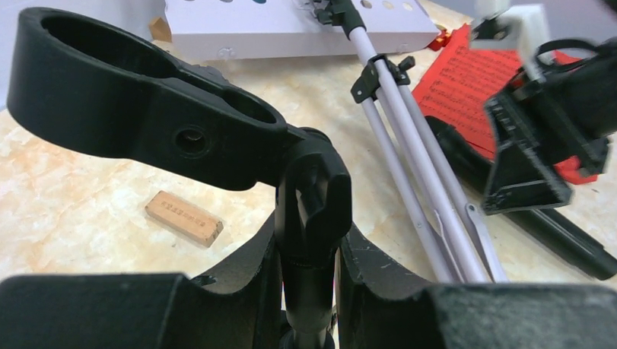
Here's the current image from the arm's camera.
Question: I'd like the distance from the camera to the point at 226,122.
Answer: 0.074 m

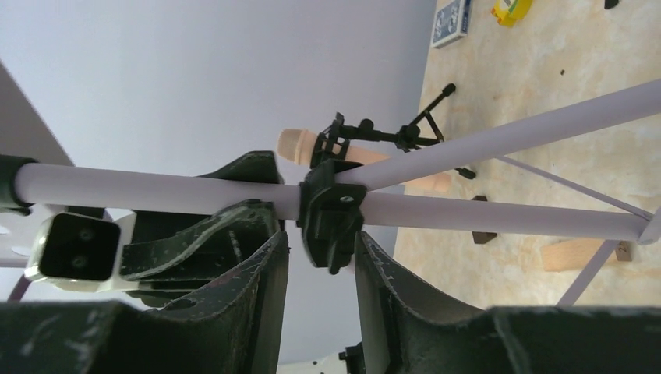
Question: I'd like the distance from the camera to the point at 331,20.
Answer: 0.672 m

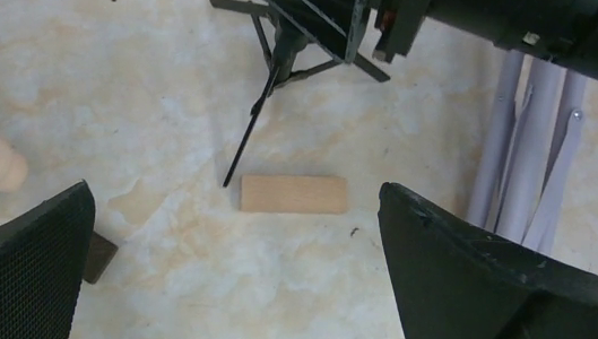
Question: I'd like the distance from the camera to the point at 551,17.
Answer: 0.189 m

